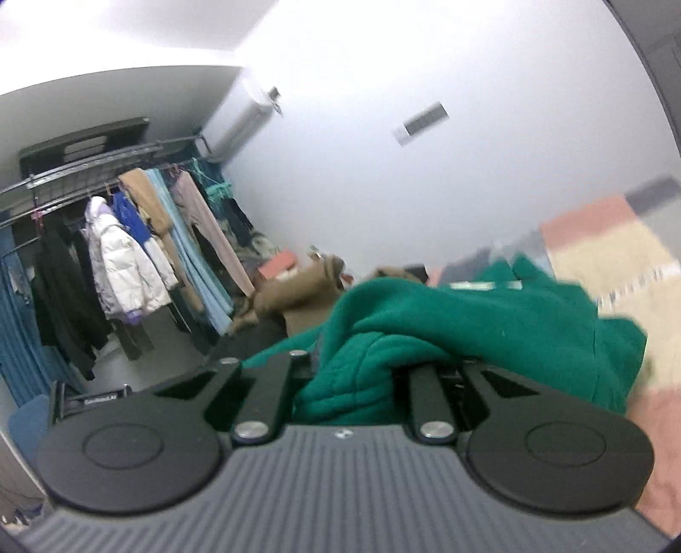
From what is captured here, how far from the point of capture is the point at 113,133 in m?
1.627

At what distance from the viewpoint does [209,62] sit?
5.942ft

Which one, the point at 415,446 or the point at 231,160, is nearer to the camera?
the point at 415,446

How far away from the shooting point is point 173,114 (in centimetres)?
202.7

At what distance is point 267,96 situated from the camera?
219.0 centimetres

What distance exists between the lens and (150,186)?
163.3cm

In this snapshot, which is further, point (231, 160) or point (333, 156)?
point (231, 160)

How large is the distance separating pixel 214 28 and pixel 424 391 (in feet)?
8.490

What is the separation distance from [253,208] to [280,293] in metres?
1.989

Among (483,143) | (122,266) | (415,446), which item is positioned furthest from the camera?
(483,143)

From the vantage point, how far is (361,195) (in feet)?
7.078

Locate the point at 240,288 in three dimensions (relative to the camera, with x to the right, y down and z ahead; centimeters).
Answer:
(-66.0, 15.5, 191.6)

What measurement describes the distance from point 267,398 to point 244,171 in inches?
109.85

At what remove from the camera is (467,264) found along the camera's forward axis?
0.890 m

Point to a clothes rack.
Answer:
[99, 164]

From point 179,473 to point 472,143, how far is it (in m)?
1.965

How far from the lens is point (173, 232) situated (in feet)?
5.660

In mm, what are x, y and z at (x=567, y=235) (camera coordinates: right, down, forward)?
(531, -66, 614)
